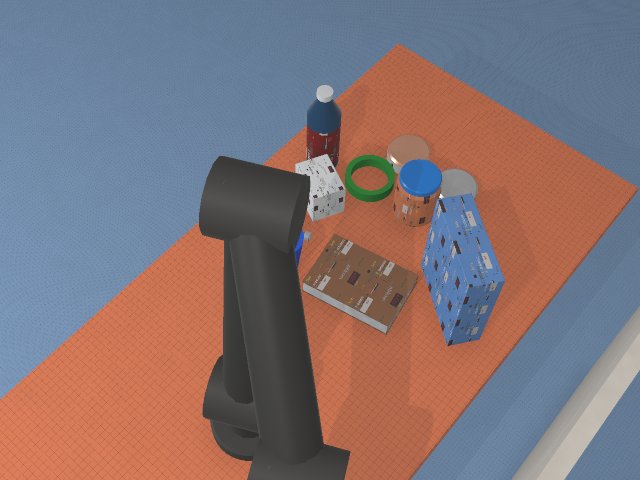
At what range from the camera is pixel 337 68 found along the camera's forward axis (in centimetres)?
277.0

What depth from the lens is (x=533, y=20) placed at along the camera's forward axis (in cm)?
291.0

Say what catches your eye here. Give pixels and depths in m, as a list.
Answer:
- bottle [323,126]: 1.517 m
- jar [417,192]: 1.477 m

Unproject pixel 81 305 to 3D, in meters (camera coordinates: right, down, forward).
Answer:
(-0.663, 0.182, 2.282)

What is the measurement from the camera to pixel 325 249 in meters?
1.503

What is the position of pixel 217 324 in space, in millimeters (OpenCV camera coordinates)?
(-182, 150, 1456)

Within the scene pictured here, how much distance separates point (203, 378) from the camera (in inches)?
55.18

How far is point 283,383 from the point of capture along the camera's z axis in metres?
0.964

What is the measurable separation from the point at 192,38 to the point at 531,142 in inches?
59.85

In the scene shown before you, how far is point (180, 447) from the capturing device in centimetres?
133.8

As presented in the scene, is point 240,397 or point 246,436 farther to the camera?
point 246,436

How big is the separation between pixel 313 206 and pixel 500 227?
36.4 cm

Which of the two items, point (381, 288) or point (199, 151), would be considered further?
point (199, 151)

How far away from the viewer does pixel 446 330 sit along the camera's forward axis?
142.9cm

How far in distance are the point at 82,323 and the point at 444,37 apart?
1.553 metres

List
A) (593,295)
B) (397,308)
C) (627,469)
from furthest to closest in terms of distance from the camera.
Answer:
(593,295)
(627,469)
(397,308)

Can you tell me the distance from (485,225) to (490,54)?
140.8cm

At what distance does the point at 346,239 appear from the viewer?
1.516m
